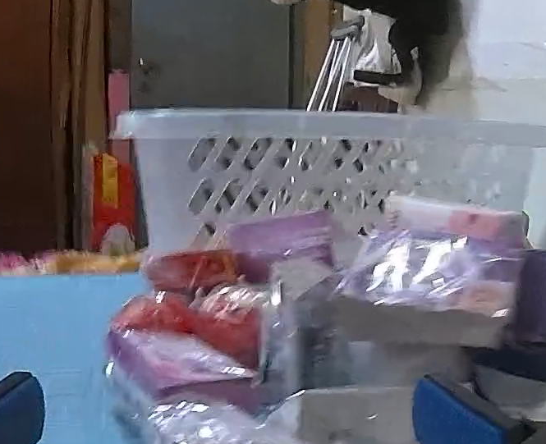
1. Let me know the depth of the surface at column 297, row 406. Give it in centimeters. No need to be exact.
21
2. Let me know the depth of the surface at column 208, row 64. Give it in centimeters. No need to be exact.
275
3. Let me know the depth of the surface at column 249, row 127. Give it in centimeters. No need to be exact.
35
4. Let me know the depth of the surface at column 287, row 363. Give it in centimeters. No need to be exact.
24
